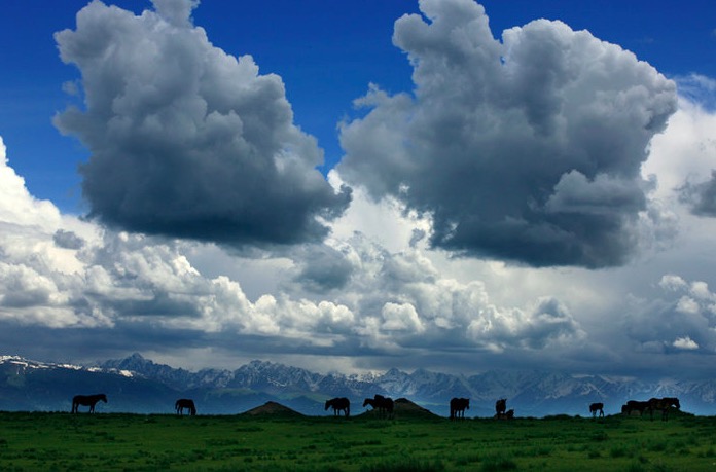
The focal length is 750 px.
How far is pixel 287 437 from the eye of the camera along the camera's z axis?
258 ft

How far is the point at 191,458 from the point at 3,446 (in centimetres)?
2047

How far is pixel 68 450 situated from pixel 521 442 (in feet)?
123

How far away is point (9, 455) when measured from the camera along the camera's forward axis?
57156 millimetres

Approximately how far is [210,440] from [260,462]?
23.1 meters

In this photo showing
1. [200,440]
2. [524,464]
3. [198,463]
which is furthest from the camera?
[200,440]

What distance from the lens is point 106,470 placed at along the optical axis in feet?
152

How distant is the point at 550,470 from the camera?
37719mm

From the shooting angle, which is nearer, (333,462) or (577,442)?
(333,462)

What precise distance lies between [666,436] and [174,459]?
4136 centimetres

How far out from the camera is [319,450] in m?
60.0

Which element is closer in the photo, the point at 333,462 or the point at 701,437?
the point at 333,462

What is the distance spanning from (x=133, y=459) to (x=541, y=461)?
28.8 meters

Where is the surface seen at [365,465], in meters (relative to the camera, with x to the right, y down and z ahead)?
(0.43, 12.73, 41.56)

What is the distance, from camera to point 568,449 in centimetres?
4934

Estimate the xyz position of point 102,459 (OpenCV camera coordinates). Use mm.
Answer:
(-18324, 16001, 53688)

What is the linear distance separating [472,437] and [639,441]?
72.4ft

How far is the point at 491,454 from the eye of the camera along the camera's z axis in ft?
155

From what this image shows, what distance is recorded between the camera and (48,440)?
7100 cm

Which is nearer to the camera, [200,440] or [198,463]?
[198,463]

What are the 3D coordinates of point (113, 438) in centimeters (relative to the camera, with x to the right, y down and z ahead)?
(-2379, 1974, 7294)

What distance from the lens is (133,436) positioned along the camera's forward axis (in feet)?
253

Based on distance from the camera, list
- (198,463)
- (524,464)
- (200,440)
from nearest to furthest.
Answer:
(524,464)
(198,463)
(200,440)
